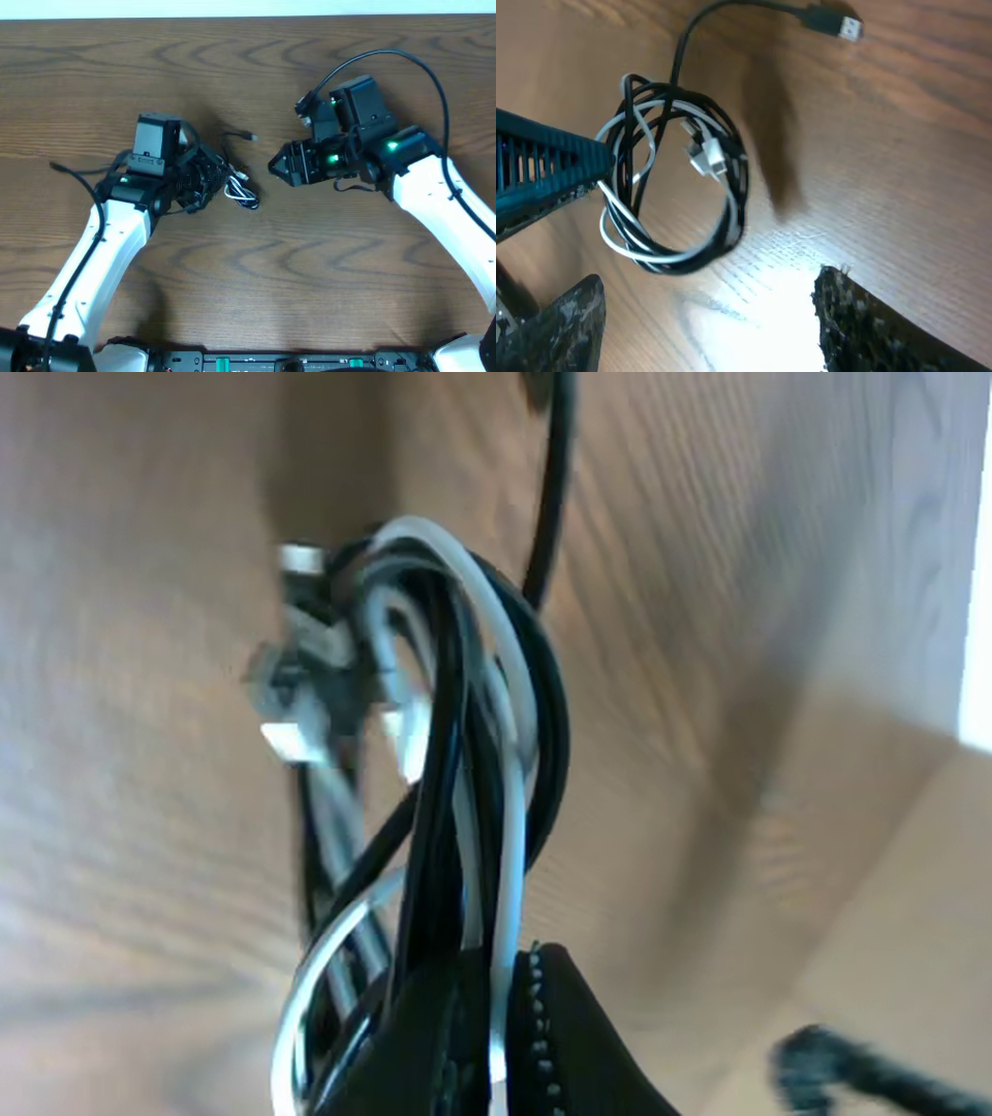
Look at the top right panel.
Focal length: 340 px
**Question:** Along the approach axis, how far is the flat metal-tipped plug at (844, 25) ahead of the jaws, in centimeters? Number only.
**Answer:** 18.4

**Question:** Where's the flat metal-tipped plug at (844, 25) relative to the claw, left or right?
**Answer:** right

